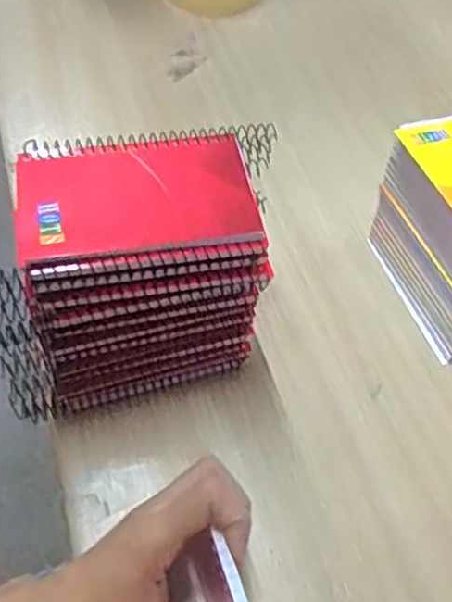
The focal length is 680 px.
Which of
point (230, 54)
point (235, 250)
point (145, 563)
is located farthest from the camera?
point (230, 54)

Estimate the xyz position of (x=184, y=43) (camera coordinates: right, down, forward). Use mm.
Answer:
(-46, -287, 745)

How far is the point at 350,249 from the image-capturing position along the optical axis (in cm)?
56.6

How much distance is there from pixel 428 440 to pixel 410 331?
89 mm

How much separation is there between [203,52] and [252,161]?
343 mm

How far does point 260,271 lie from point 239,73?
1.391 ft

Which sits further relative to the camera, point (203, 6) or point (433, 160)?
point (203, 6)

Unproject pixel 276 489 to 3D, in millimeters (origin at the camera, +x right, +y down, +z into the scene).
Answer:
(33, 123, 455)

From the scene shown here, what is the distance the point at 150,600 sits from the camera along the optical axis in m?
0.349

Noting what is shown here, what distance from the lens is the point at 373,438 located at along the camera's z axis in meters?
0.485

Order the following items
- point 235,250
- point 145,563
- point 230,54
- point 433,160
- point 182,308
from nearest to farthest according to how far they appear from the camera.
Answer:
point 145,563 < point 235,250 < point 182,308 < point 433,160 < point 230,54

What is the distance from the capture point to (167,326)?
1.423 feet

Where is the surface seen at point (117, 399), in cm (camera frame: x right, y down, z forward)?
(-7.5, 6.8, 48.1)

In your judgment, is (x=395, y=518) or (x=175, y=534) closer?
(x=175, y=534)

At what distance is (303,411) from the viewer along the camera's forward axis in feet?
1.598

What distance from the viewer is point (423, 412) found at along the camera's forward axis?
0.499 m

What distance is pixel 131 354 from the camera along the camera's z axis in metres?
0.445

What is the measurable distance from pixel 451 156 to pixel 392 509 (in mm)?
251

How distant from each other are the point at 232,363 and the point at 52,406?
12.5 cm

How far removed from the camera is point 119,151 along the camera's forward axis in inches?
16.05

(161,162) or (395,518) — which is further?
(395,518)

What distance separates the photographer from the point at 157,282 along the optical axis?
389 millimetres

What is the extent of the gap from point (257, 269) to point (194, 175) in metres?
0.069
